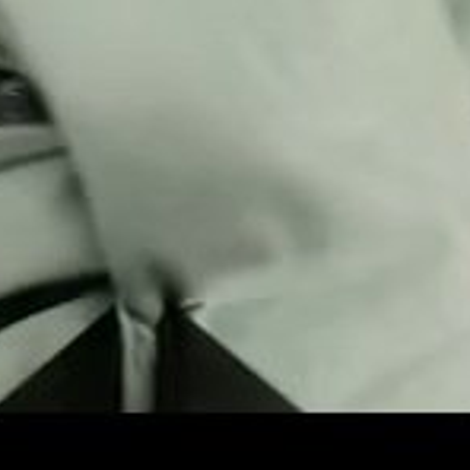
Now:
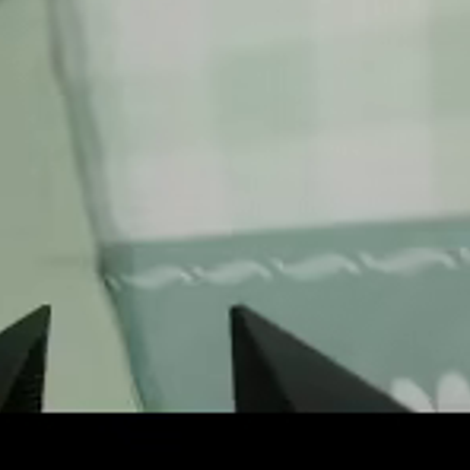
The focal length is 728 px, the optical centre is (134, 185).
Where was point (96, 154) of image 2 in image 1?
out of view
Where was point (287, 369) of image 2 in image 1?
on the gripper
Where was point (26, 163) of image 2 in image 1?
out of view
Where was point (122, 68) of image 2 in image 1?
out of view
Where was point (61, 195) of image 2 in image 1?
out of view
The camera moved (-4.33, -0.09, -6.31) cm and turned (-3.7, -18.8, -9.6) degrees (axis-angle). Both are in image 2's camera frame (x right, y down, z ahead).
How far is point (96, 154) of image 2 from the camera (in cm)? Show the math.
Match in image 1: out of view, so can't triangulate
Depth: about 34.1 cm
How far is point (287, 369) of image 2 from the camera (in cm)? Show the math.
Match in image 1: it moves with the camera, so can't triangulate
Depth: about 15.1 cm
